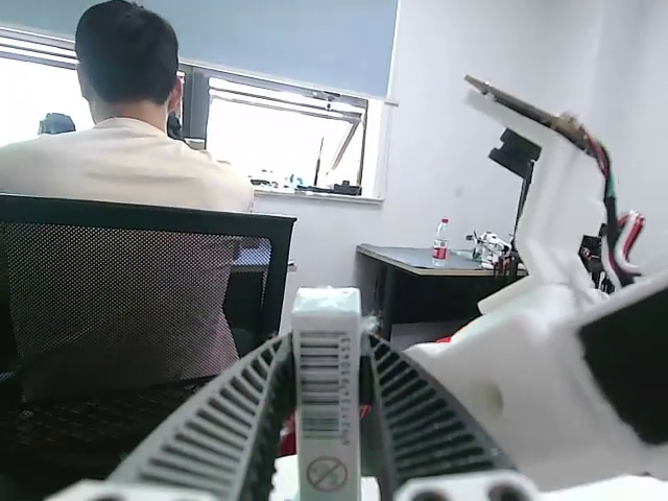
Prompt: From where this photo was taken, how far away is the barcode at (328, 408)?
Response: The depth is 12.1 cm.

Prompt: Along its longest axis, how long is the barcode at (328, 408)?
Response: Looks like 2.8 cm.

